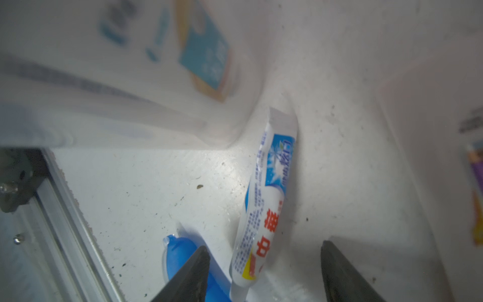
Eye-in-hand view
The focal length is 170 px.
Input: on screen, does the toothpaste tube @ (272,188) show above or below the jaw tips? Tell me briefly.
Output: The toothpaste tube @ (272,188) appears above the jaw tips in the image.
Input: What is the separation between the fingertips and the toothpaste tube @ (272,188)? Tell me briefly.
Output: Distance from the claw tips to the toothpaste tube @ (272,188) is estimated at 4.1 cm.
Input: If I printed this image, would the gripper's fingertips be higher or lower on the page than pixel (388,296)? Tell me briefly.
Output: In the image, the gripper's fingertips appear higher than pixel (388,296).
